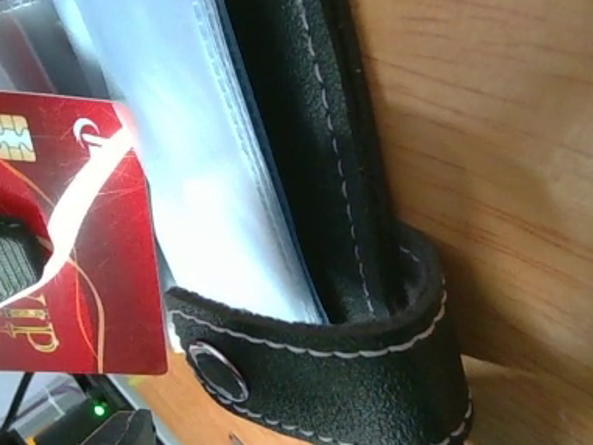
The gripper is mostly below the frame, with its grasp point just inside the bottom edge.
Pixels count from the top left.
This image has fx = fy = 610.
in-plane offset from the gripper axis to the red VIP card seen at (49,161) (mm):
left by 46 / up by 29
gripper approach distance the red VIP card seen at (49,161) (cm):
4.8
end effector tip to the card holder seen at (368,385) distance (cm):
3.8
